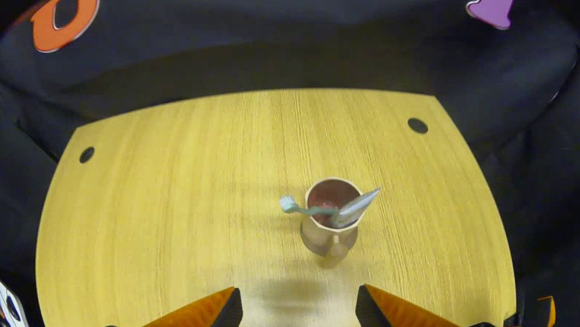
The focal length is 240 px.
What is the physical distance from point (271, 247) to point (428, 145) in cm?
37.8

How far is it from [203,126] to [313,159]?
23.4 centimetres

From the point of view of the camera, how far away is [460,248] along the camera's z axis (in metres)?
0.302

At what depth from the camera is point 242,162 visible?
401 millimetres

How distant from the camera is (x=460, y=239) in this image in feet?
1.019

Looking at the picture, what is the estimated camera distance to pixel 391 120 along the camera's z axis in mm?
459

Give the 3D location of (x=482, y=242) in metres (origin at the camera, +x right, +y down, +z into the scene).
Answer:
(0.361, 0.149, 0.305)

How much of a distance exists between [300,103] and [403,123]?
0.222 metres

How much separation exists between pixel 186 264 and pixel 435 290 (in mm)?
384

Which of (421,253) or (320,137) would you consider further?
(320,137)

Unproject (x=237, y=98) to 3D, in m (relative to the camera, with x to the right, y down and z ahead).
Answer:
(-0.115, -0.164, 0.492)

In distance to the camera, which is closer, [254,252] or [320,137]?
[254,252]

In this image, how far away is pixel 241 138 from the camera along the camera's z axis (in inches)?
17.01

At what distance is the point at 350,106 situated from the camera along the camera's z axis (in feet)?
1.561

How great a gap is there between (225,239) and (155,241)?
122 mm

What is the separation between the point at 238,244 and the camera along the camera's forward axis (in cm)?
31.2

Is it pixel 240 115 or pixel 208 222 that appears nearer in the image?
pixel 208 222

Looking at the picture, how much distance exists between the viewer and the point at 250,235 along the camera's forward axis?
1.053 feet

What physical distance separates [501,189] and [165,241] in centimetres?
64.6

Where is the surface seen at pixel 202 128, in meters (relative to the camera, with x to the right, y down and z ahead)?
(-0.177, -0.086, 0.449)

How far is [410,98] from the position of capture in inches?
19.83
